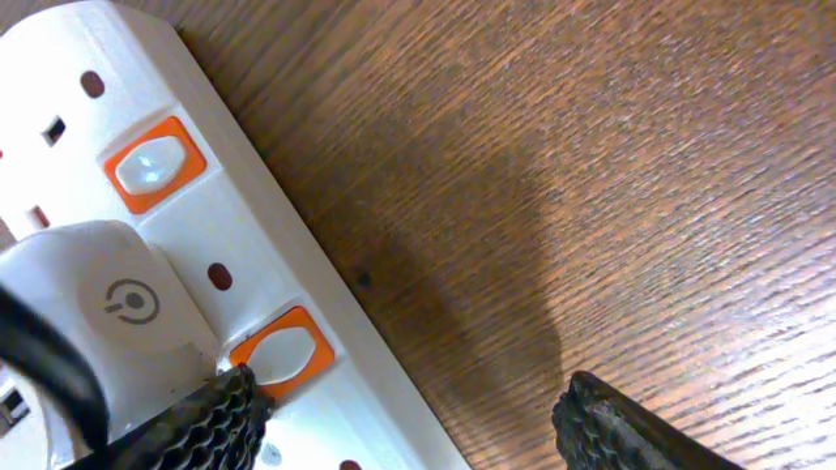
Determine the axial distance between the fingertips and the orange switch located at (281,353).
~5 mm
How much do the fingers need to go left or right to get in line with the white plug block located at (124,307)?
left 52 mm
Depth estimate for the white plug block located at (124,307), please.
~75 mm
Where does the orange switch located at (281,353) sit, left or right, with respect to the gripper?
left
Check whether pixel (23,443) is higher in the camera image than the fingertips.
no
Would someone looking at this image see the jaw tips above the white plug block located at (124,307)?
no
